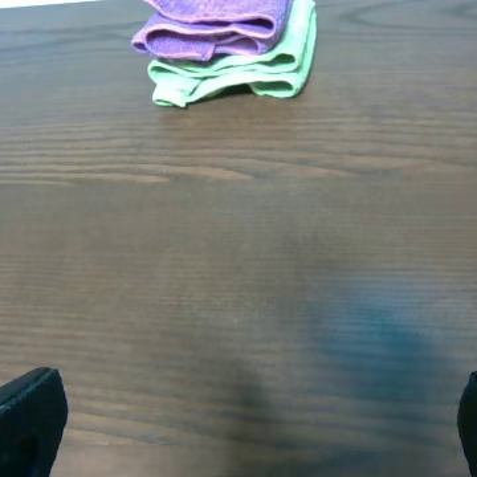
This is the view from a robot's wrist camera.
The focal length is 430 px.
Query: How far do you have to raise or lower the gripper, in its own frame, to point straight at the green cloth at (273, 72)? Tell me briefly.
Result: Approximately 0.039 m up.
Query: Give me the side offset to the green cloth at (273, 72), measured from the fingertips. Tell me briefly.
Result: Best guess: 0.014 m to the right.
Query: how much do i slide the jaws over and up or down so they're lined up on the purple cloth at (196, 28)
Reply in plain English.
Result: 0.049 m to the left and 0.073 m up, then it's aligned.
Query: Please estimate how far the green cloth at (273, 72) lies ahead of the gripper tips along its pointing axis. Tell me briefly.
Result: About 0.315 m along the axis.
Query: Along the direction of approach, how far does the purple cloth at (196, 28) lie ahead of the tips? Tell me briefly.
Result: Roughly 0.315 m.
